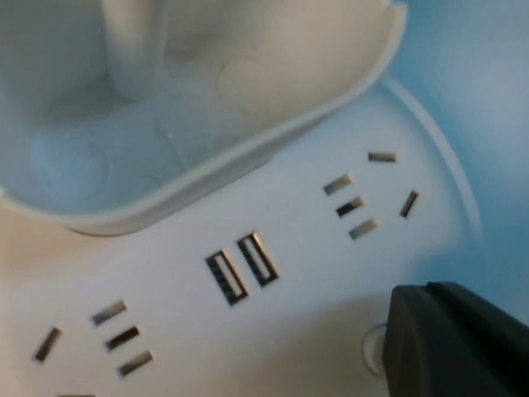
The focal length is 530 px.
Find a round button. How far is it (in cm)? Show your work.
Position in the image: (373, 349)
Edges: (372, 373), (374, 325)
Size in pixels = √((374 - 372)² + (373 - 325)²) = 48 px
Actual size ≈ 1.1 cm
Distance from the camera = focal length · actual size / size in pixels = 530 · 1.1 / 48 = 12.1 cm
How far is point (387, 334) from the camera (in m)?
0.12
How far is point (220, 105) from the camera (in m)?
0.13
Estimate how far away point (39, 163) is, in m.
0.12
